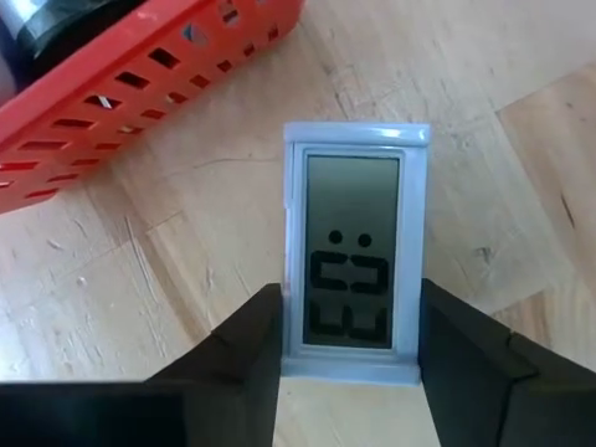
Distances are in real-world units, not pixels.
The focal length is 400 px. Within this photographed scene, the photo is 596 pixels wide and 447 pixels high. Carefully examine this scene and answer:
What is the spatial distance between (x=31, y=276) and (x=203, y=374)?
0.129 m

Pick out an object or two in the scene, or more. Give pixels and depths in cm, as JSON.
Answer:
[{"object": "small clock", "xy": [356, 253], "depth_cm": 8.4}]

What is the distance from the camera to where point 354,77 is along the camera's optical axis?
0.446 feet

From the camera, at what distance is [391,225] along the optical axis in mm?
83

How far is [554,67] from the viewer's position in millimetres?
127

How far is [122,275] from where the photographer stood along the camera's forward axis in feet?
0.499

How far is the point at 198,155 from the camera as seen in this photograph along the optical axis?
14.5cm

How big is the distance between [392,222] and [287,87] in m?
0.076

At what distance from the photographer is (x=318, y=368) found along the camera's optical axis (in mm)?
86

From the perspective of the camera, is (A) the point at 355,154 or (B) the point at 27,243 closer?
(A) the point at 355,154

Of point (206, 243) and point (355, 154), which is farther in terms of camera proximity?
point (206, 243)

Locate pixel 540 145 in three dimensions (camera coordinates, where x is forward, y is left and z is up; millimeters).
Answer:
(130, -81, 26)

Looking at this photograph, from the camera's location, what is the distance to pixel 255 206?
0.474 ft

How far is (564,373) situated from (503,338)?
0.013m

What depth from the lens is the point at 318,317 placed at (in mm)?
86

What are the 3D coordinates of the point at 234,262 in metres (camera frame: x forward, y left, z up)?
(0.147, 0.023, -0.014)

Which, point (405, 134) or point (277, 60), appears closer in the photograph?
point (405, 134)
